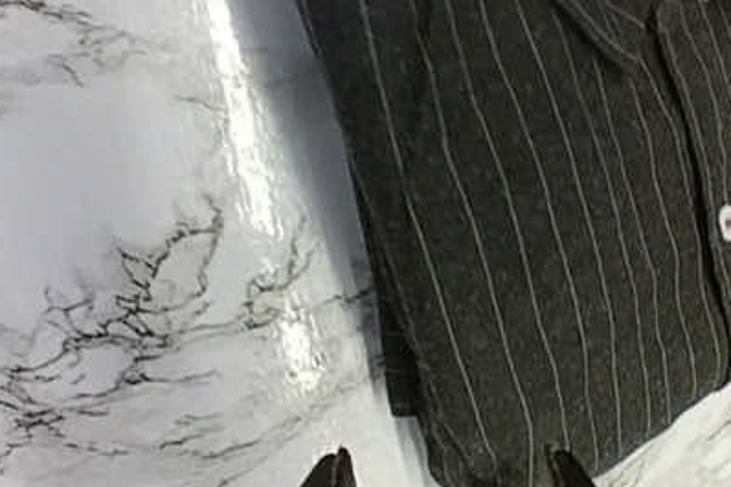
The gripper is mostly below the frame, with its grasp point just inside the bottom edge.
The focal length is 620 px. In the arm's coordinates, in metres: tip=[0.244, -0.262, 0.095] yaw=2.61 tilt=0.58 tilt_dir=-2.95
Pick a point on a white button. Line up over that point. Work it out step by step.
White button: pixel (730, 219)
Where the gripper would land: (313, 330)
Gap right in the picture ≈ 0.126 m
Gap up in the picture ≈ 0.026 m
Picture right, in the arm's axes = (cos(yaw), sin(yaw)) = (cos(2.61), sin(2.61)) = (-0.862, 0.507)
Picture up, in the arm's axes = (-sin(yaw), cos(yaw)) = (-0.507, -0.862)
Move = gap right × picture right + gap up × picture up = 0.126 × (-0.862, 0.507) + 0.026 × (-0.507, -0.862) = (-0.122, 0.041) m
Goal = tip + move = (0.244, -0.262) + (-0.122, 0.041) = (0.122, -0.221) m
Distance to move = √((-0.122)² + 0.041²) = 0.129 m
Lined up before moving (within 0.02 m)? 0.129 ≥ 0.02, so no
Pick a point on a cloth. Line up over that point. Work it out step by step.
Cloth: pixel (583, 54)
Where the gripper would land: (313, 330)
Gap right in the picture ≈ 0.063 m
Gap up in the picture ≈ 0.076 m
Picture right, in the arm's axes = (cos(yaw), sin(yaw)) = (cos(2.61), sin(2.61)) = (-0.862, 0.507)
Picture up, in the arm's axes = (-sin(yaw), cos(yaw)) = (-0.507, -0.862)
Move = gap right × picture right + gap up × picture up = 0.063 × (-0.862, 0.507) + 0.076 × (-0.507, -0.862) = (-0.093, -0.034) m
Goal = tip + move = (0.244, -0.262) + (-0.093, -0.034) = (0.151, -0.296) m
Distance to move = √((-0.093)² + (-0.034)²) = 0.099 m
Lined up before moving (within 0.02 m)? 0.099 ≥ 0.02, so no
